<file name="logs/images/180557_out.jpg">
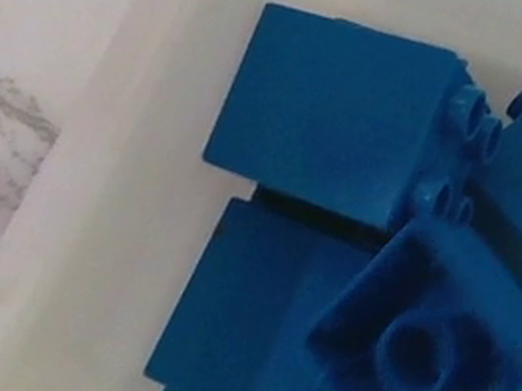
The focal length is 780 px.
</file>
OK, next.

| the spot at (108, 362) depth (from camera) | 7 in. |
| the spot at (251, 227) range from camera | 6 in. |
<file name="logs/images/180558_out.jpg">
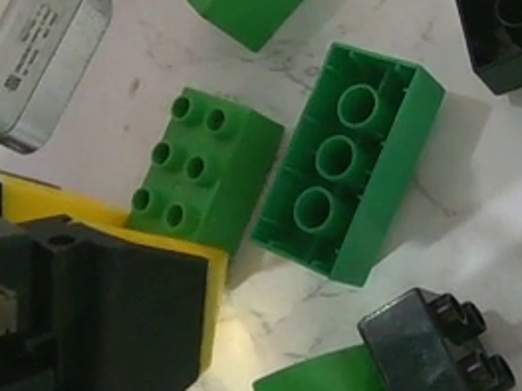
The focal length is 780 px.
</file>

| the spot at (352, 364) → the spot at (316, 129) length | 3 in. |
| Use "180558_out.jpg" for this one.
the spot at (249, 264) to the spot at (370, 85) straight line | 3 in. |
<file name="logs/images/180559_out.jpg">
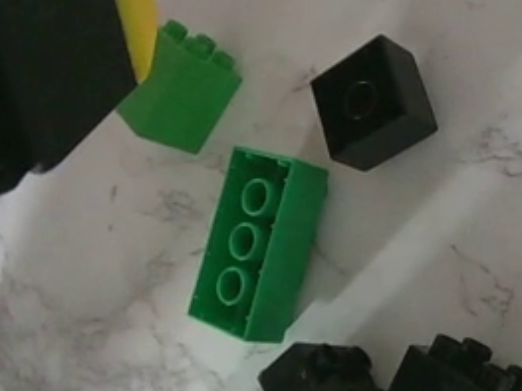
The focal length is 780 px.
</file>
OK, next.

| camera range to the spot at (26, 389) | 15 in. |
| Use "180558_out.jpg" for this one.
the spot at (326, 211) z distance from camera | 9 in. |
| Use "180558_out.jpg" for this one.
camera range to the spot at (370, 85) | 9 in. |
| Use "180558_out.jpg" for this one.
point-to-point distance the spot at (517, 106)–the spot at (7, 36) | 5 in. |
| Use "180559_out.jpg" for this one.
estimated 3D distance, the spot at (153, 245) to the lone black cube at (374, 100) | 5 in. |
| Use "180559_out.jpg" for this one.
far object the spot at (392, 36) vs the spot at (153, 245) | The spot at (153, 245). |
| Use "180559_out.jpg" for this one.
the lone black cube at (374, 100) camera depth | 10 in. |
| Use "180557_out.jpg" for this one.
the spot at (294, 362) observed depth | 6 in. |
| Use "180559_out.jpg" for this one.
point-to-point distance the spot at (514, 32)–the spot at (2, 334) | 12 in. |
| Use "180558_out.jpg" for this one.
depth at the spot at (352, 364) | 8 in. |
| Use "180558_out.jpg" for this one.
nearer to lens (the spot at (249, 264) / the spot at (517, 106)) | The spot at (517, 106). |
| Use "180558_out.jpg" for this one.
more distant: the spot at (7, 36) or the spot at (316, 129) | The spot at (316, 129). |
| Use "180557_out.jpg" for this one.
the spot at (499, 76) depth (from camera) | 8 in. |
